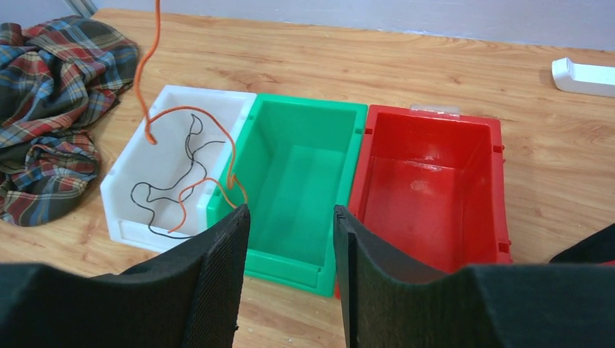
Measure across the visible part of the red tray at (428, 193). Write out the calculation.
Real size: about 11.9 cm
Opposite edges: (353, 181), (503, 199)
Size in pixels = sqrt((503 - 353)^2 + (199 - 181)^2) = 151 px
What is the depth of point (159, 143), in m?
0.361
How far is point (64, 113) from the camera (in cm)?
42.7
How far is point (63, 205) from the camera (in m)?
0.380
